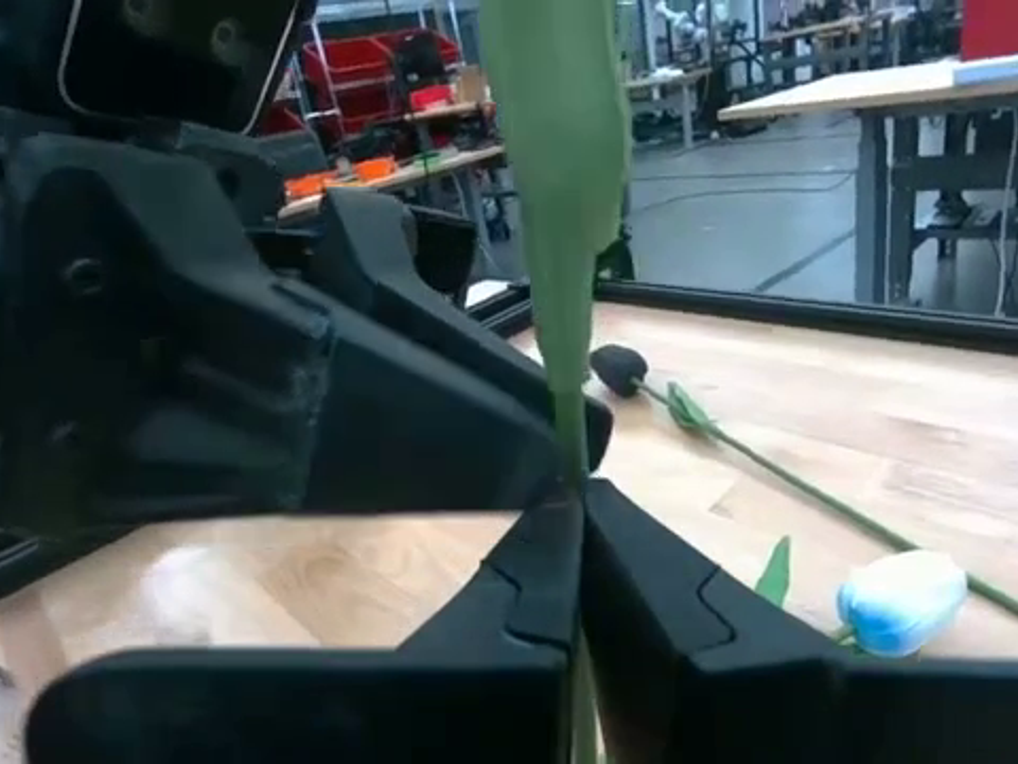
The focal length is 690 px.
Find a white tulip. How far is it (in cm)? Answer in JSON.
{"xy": [902, 595], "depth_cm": 25.3}
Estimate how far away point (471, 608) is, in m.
0.07
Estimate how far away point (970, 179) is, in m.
2.30
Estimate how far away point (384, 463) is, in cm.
9.9
